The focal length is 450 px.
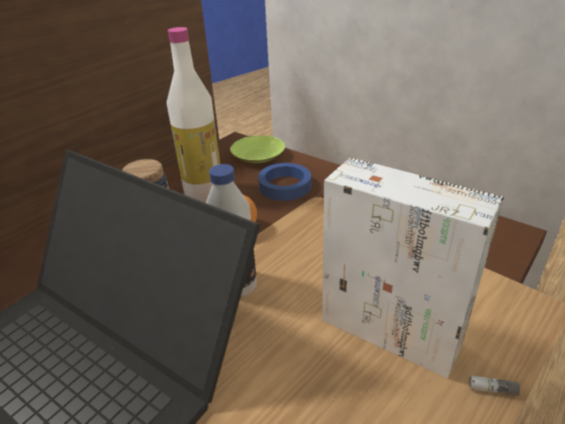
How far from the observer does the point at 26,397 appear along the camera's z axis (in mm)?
506

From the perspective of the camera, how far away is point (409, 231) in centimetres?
44.7

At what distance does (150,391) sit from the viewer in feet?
1.659

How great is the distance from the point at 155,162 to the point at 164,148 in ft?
1.235

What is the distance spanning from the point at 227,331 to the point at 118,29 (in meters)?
0.659

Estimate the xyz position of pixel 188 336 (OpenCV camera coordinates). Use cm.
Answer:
(-10.6, 14.0, 50.7)

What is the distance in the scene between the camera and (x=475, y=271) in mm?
426

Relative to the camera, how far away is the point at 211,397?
49.6 cm

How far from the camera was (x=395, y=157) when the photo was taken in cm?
103.7

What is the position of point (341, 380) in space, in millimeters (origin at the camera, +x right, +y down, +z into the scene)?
(68, 195, 523)

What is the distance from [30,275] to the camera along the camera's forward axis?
69.7 cm

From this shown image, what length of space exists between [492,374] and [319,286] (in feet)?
0.799

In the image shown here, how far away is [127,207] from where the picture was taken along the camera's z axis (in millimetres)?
563

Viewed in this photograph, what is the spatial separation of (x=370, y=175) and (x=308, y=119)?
69.6 cm

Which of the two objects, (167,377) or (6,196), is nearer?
(167,377)

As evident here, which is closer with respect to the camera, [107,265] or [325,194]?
[325,194]

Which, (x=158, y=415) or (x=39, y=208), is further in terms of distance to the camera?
(x=39, y=208)
